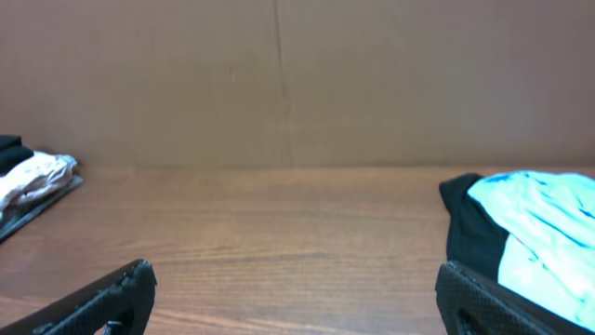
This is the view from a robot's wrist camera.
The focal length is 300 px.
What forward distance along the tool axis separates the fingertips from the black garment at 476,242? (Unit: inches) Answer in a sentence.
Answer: The axial distance from the jaws to the black garment at 476,242 is 11.2 in.
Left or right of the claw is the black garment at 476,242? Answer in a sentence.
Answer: Aligning the TCP with the black garment at 476,242 requires a shift to the right.
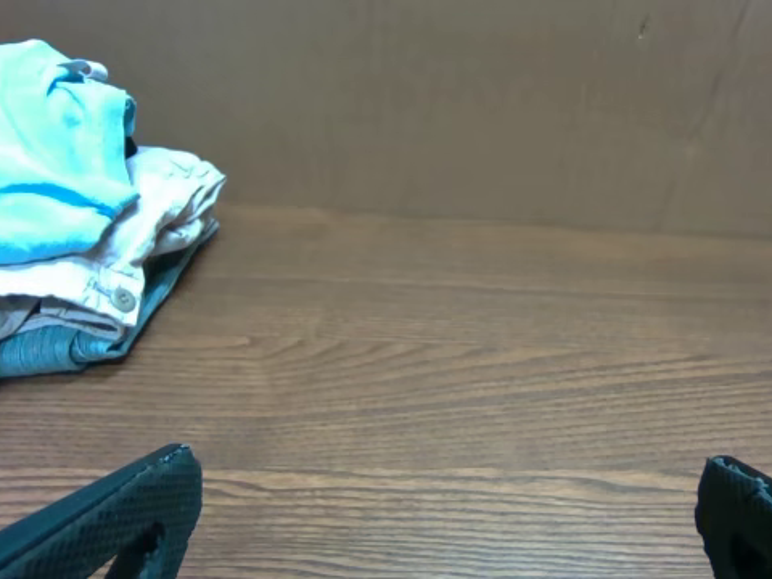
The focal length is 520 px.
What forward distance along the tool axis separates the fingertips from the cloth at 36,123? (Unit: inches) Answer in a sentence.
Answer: The axial distance from the jaws to the cloth at 36,123 is 10.3 in.
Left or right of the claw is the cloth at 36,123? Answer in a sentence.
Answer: Aligning the TCP with the cloth at 36,123 requires a shift to the left.
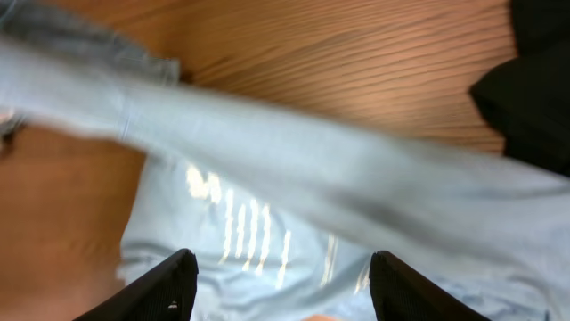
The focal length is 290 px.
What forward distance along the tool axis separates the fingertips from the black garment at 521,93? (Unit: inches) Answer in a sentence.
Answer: The axial distance from the jaws to the black garment at 521,93 is 7.8 in.
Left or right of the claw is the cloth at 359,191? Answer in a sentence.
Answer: Aligning the TCP with the cloth at 359,191 requires a shift to the right.
